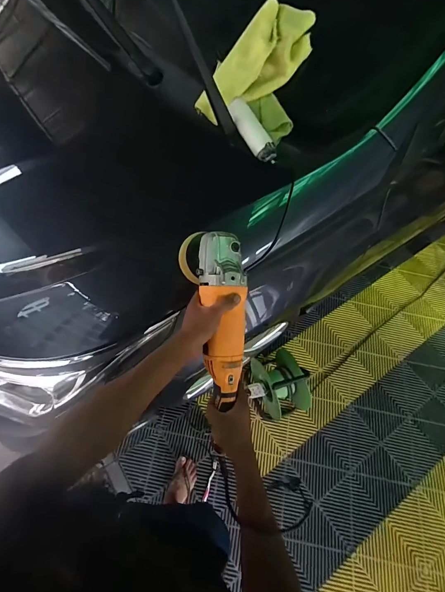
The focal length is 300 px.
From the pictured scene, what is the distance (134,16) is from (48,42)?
3.103 feet

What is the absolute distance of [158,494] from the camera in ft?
3.78

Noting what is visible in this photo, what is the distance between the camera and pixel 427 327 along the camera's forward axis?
1.62 meters

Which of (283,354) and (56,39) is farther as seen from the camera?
(56,39)

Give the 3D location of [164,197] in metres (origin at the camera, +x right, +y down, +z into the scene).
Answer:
(-0.284, -0.478, 1.447)

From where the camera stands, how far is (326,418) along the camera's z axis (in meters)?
1.37

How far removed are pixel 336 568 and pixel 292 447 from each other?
0.42m

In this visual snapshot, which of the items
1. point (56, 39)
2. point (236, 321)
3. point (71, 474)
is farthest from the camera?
point (56, 39)

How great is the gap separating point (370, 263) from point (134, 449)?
1255 millimetres

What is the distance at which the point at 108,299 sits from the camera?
4.857 ft

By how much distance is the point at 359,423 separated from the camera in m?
1.35

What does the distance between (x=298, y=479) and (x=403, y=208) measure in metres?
1.12

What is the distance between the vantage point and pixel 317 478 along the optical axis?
1238mm

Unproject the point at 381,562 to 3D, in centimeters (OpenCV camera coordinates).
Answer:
(59.6, 100.4, 112.5)

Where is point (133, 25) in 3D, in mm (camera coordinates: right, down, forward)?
(-405, -1213, 1346)

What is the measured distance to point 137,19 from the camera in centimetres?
131.7

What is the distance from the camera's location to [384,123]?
2.290ft

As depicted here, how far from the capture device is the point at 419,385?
1.43 meters

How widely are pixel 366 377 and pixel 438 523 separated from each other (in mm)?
588

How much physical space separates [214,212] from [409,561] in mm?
1459

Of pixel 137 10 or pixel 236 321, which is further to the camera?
pixel 137 10

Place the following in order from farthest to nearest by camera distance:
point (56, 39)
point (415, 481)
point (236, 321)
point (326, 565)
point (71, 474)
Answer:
point (56, 39), point (415, 481), point (326, 565), point (236, 321), point (71, 474)

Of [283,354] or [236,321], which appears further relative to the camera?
[283,354]
